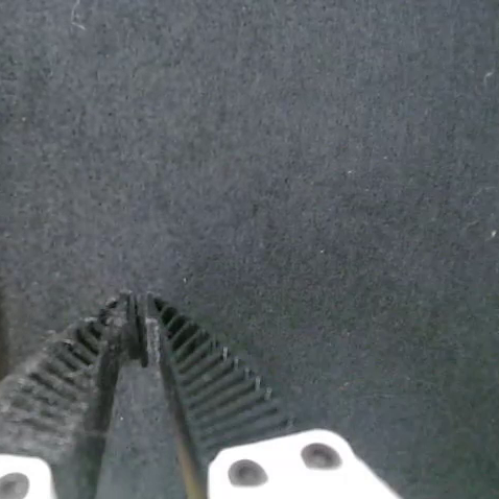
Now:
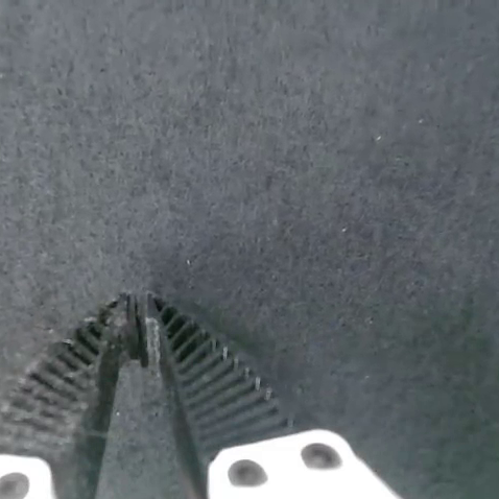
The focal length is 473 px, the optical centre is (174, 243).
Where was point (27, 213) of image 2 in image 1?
[43, 237]
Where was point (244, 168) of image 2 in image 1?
[234, 197]
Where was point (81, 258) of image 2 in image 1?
[90, 276]
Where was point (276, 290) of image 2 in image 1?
[263, 305]
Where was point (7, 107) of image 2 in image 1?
[28, 145]
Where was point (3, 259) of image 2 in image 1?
[21, 278]
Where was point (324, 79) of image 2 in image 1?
[301, 122]
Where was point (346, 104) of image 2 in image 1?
[320, 143]
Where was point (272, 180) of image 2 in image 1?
[258, 207]
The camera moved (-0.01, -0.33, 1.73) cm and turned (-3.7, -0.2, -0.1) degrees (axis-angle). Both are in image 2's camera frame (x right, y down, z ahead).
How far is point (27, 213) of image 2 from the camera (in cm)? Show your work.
Same point in image 1: (43, 237)
Lens distortion: small
Without the rotation = (43, 237) rotated by (3.7, 0.2, 0.1) degrees = (44, 206)
Disparity in x = 44 - 27 = 17 px
Pixels from centre = 44 - 174 = -130 px
Depth = (focal length · move right - pixels from centre · move ahead) / disparity = (473 · (-0.01) - (-130) · 1.73) / 17 = (-4.73 - (-224.9)) / 17 = 220.17 / 17 = 13.0 cm
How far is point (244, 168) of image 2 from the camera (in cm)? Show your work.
Same point in image 1: (234, 197)
Lens distortion: small
Without the rotation = (234, 197) rotated by (3.7, 0.2, 0.1) degrees = (236, 166)
Disparity in x = 236 - 244 = -8 px, too small to triangulate
Estimated depth ≈ 12.6 cm
